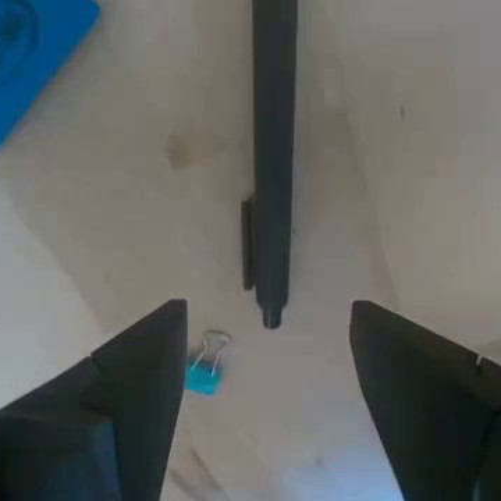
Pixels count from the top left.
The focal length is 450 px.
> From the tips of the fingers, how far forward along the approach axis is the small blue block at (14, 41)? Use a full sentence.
Along the gripper's pointing direction, the small blue block at (14, 41) lies ahead of the fingertips by 0.5in.
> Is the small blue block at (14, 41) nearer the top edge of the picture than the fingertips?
Yes.
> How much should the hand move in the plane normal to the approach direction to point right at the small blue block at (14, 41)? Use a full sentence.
To line the gripper up with the small blue block at (14, 41) in its own frame, it should move 2.4in left and 2.5in up.
